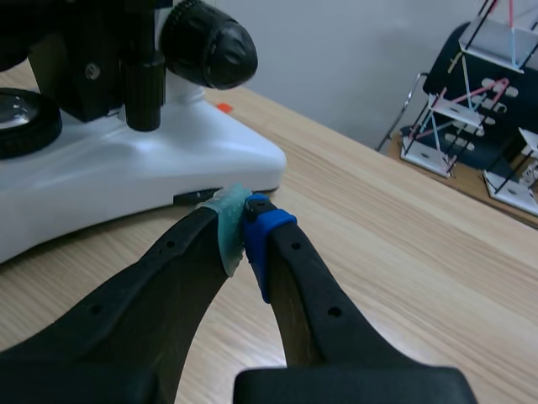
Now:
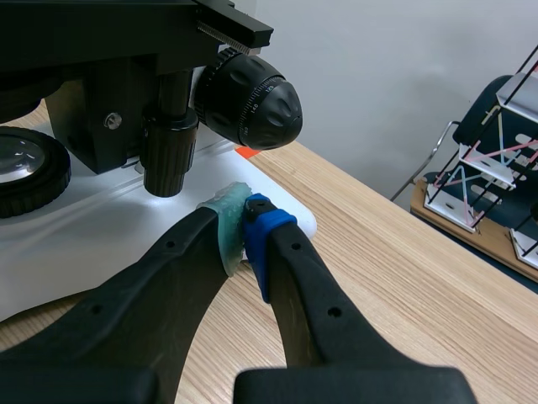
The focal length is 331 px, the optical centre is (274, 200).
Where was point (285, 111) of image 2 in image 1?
[240, 50]
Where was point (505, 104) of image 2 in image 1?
[466, 49]
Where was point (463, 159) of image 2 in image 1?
[433, 107]
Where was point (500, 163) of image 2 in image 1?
[468, 109]
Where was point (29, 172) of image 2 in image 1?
[25, 120]
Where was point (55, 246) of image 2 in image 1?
[59, 181]
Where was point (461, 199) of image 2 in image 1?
[435, 147]
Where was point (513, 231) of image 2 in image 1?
[485, 172]
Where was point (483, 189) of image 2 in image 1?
[455, 136]
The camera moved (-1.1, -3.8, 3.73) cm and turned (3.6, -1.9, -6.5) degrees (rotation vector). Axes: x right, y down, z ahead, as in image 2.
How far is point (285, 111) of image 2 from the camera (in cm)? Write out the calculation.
Same point in image 1: (240, 50)
Lens distortion: small
Corrected for the turn = (240, 50) rotated by (-3.6, 1.9, 6.5) degrees = (267, 72)
Shift in y = 72 - 111 = -39 px
Pixels from centre = 72 - 200 = -128 px
Depth = (focal length * move down - pixels from centre * move ahead) / shift = (331 * (-3.8) - (-128) * 3.73) / (-39) = (-1257.8 - (-477.44)) / (-39) = -780.36 / (-39) = 20.0 cm
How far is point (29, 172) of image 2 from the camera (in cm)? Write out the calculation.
Same point in image 1: (25, 120)
Lens distortion: small
Corrected for the turn = (25, 120) rotated by (-3.6, 1.9, 6.5) degrees = (54, 117)
Shift in y = 117 - 172 = -55 px
Pixels from centre = 117 - 200 = -83 px
Depth = (focal length * move down - pixels from centre * move ahead) / shift = (331 * (-3.8) - (-83) * 3.73) / (-55) = (-1257.8 - (-309.59)) / (-55) = -948.21 / (-55) = 17.2 cm
